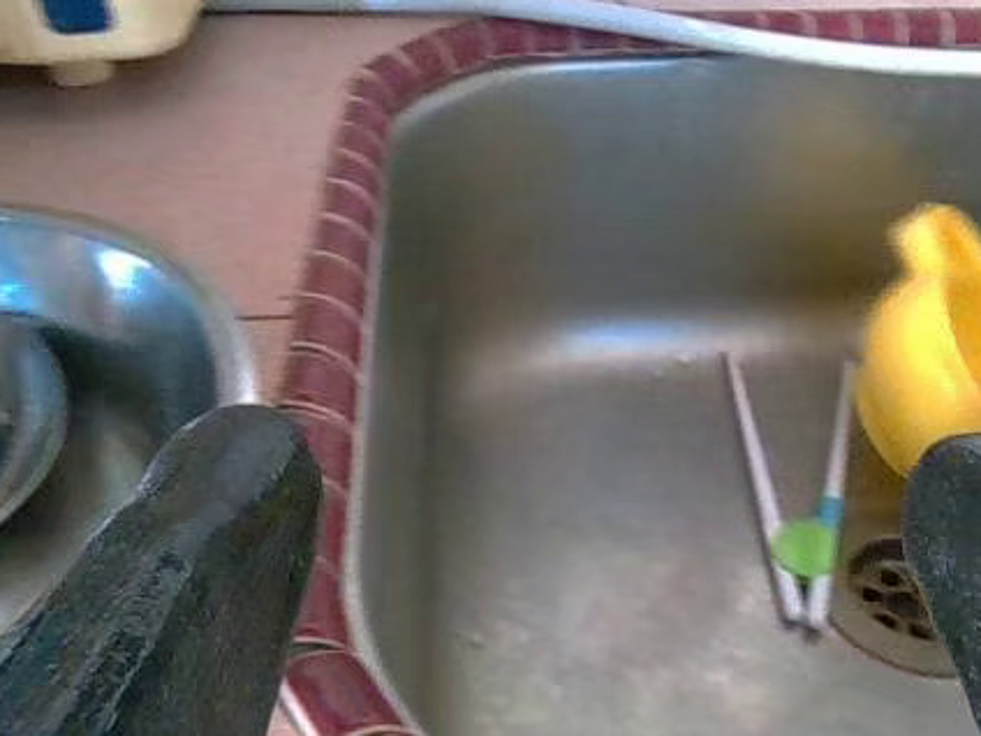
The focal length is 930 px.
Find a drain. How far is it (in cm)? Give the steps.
Position in the image: (884, 621)
Edge pixels: (855, 555), (903, 670)
Size in pixels = √((903 - 855)² + (670 - 555)²) = 125 px
Real size ≈ 5.0 cm
Depth = focal length × real size / size in pixels = 930 × 5.0 / 125 = 37.2 cm
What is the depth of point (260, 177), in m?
0.274
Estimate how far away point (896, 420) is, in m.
0.372
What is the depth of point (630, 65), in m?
0.365
